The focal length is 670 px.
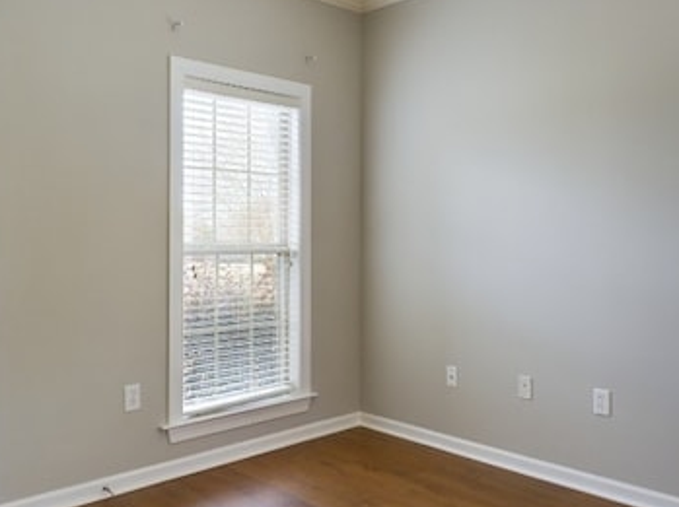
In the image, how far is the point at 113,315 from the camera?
3314 mm

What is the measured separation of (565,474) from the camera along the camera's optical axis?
3433mm

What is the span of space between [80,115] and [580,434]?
2.88m

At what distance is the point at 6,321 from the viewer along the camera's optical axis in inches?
117

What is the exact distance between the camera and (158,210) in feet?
11.3

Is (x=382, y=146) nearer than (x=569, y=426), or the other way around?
(x=569, y=426)

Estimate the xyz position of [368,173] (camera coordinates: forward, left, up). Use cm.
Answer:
(442, -19, 53)

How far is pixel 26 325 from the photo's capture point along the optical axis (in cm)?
302

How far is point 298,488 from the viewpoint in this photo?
339 cm

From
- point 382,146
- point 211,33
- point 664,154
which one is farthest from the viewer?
point 382,146

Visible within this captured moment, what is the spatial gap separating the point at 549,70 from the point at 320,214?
1.60m

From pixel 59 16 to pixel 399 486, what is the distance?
2784 millimetres

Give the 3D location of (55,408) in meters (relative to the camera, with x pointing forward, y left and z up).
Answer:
(3.13, 1.30, -0.71)

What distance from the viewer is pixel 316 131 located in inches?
164

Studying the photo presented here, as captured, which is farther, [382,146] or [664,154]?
[382,146]

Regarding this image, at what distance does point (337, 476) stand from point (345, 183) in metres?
1.82

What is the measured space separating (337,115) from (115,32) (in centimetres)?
151

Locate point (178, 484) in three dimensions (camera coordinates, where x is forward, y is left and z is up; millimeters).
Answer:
(3448, 810, -1160)

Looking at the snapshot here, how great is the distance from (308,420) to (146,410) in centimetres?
111

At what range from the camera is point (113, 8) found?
10.7 feet

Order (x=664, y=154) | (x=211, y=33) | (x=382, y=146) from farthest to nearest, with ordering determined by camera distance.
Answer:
(x=382, y=146) > (x=211, y=33) > (x=664, y=154)

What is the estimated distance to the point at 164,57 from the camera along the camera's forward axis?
344cm

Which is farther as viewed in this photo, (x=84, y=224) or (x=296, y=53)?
(x=296, y=53)
